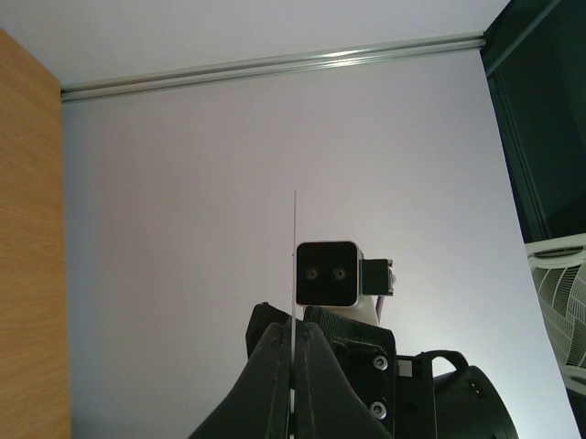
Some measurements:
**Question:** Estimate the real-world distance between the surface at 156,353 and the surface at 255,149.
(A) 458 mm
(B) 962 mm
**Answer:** A

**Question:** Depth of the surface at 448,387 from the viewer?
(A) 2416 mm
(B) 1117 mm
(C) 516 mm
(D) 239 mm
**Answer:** D

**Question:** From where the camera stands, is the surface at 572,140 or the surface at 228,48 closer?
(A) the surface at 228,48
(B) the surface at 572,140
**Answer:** A

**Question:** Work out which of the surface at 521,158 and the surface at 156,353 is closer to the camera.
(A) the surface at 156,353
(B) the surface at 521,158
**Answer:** A

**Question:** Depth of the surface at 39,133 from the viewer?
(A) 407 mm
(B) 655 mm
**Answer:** B

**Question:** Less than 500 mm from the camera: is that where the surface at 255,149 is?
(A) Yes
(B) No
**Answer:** B

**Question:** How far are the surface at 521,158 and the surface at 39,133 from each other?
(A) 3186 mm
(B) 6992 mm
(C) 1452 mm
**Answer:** C

